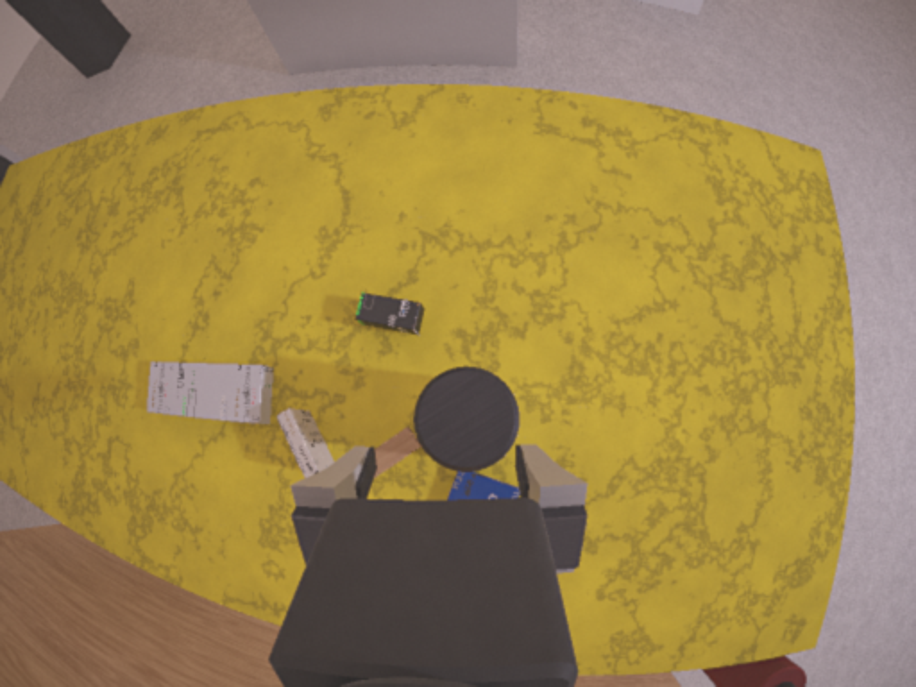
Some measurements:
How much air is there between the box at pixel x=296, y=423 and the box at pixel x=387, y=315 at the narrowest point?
0.101 meters
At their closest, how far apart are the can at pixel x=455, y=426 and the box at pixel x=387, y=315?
0.060 meters
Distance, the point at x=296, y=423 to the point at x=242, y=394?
0.082 meters
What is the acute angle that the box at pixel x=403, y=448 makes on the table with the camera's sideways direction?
35 degrees
